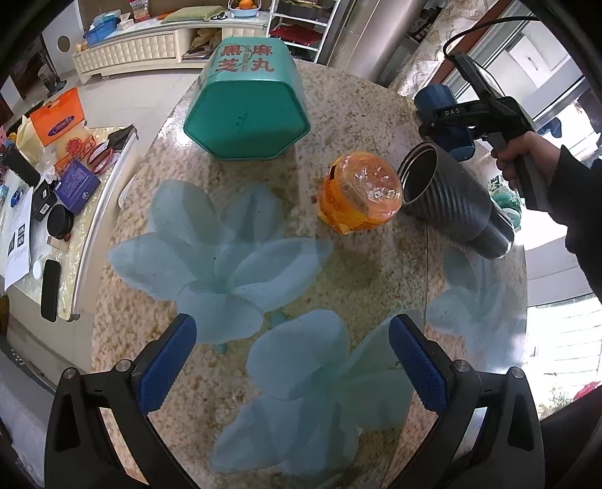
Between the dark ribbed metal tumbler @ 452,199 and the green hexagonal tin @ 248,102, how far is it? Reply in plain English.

About 19.2 cm apart.

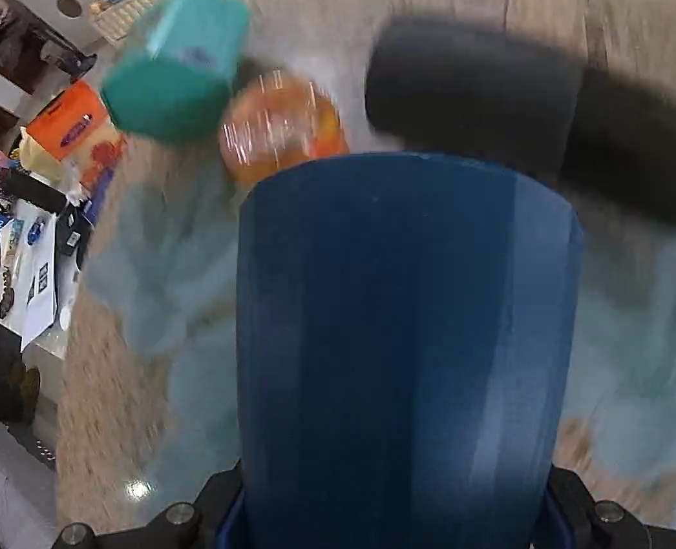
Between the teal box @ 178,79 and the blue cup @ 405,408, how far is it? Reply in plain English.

About 25.8 cm apart.

